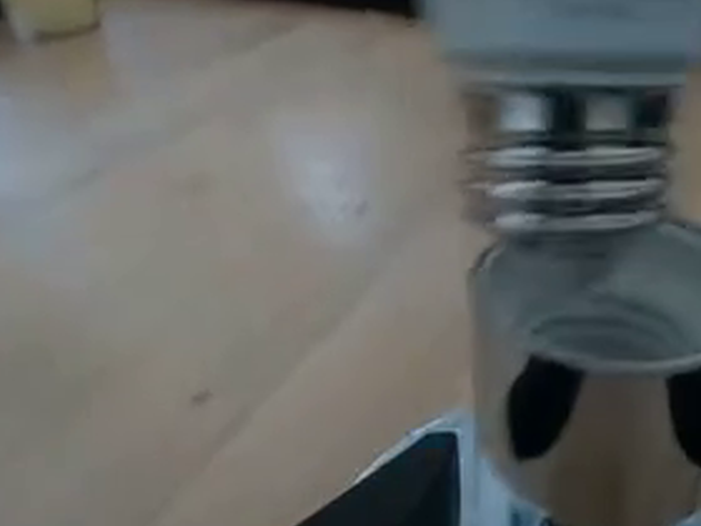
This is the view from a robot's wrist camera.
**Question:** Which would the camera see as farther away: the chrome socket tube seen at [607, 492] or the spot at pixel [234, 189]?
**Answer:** the spot at pixel [234, 189]

